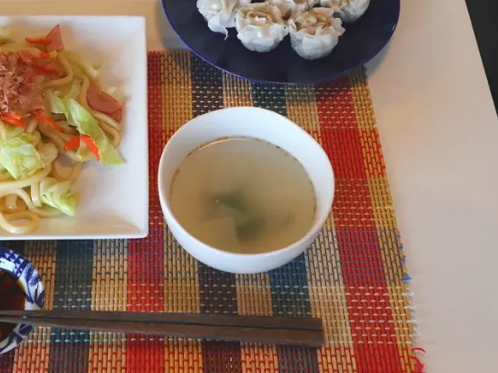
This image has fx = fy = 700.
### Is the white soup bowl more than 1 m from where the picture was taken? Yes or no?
no

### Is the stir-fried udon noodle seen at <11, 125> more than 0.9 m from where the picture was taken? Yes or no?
no

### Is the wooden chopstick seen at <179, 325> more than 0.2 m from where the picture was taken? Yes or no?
yes

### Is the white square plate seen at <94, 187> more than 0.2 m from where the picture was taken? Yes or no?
yes

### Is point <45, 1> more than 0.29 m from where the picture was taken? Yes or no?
yes

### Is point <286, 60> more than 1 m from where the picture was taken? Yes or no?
no

